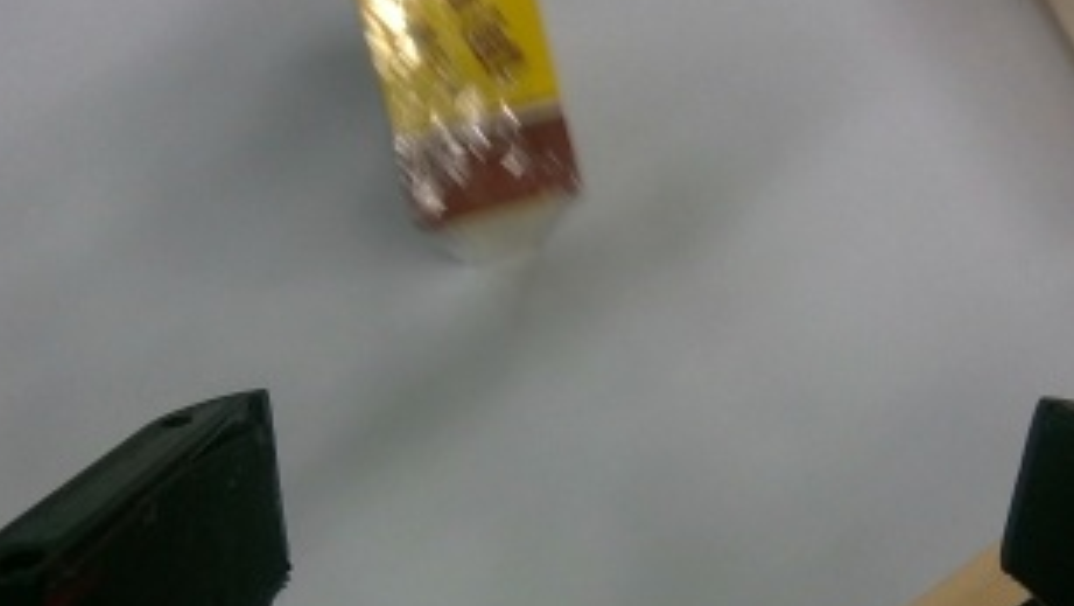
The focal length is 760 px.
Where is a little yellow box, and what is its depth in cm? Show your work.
Location: (470, 92)
Endpoints: (388, 124), (558, 83)
Apparent size = sqrt((558 - 388)^2 + (124 - 83)^2) = 175 px
Physical size ≈ 2.2 cm
Distance = focal length * physical size / apparent size = 760 * 2.2 / 175 = 9.6 cm
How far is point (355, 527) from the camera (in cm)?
22.9
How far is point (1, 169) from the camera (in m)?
0.209
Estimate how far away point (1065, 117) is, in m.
0.222
